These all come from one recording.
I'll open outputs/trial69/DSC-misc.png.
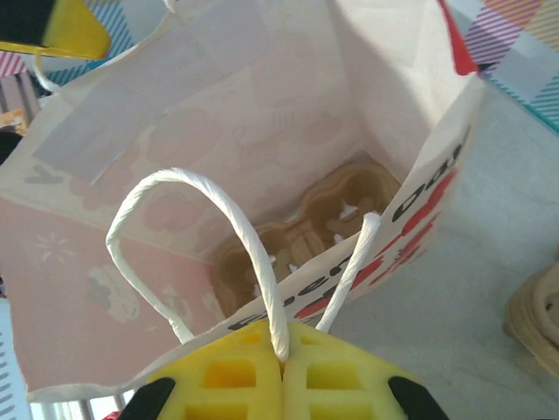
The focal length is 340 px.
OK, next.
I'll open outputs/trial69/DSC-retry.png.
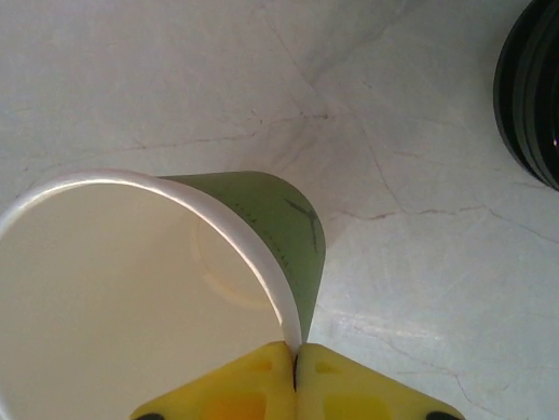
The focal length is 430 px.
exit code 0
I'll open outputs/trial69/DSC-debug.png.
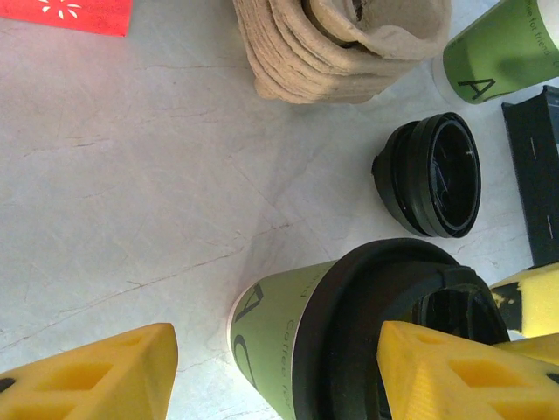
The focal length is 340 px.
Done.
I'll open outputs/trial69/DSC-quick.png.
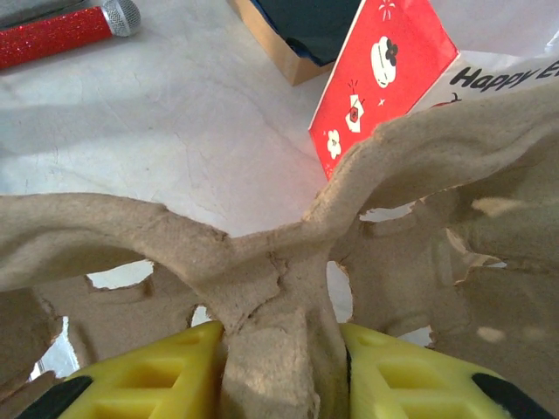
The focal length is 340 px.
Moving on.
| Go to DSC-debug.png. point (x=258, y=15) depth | 0.17 m. |
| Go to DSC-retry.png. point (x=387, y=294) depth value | 0.21 m. |
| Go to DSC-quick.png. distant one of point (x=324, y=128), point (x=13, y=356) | Point (x=324, y=128). |
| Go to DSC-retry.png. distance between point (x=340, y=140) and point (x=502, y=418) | 0.16 m. |
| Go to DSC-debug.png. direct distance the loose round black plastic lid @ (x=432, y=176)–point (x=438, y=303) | 0.13 m. |
